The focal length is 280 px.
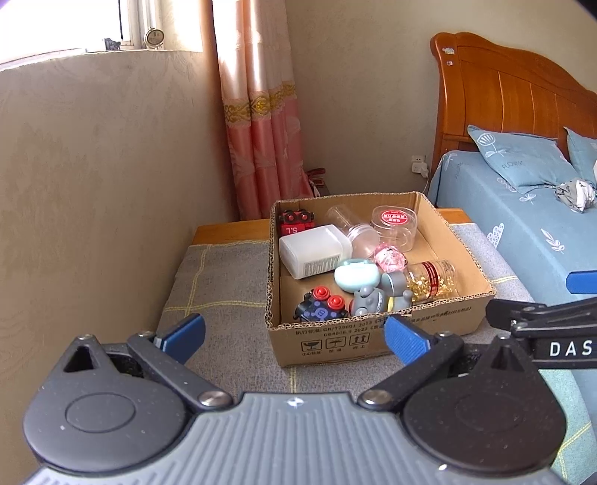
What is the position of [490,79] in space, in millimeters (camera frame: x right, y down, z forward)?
(973, -852, 928)

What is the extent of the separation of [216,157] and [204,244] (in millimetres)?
308

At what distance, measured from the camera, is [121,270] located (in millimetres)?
298

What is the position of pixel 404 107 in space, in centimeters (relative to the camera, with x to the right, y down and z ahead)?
(55.7, -72.3, 120.0)

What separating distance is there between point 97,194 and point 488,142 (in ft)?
4.57

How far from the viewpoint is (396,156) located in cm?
136.9

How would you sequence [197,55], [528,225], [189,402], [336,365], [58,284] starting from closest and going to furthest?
[189,402] → [58,284] → [336,365] → [197,55] → [528,225]

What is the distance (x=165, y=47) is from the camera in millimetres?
517

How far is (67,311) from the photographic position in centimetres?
19.8

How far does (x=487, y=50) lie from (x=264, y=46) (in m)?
1.19

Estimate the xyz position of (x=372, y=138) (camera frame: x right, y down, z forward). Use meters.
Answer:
(0.404, -0.575, 1.318)

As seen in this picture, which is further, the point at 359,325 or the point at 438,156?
the point at 438,156

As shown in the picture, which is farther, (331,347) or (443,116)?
(443,116)

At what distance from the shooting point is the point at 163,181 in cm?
41.6

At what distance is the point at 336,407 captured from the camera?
2.23 inches

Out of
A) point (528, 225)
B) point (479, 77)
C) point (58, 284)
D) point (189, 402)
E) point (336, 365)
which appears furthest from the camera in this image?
point (479, 77)

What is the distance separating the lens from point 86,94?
0.21 meters

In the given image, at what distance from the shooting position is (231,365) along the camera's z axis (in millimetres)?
296

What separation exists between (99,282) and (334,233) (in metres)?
0.31

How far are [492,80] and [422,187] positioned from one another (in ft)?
2.52

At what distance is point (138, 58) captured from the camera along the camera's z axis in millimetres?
289

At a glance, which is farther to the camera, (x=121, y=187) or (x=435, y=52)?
(x=435, y=52)
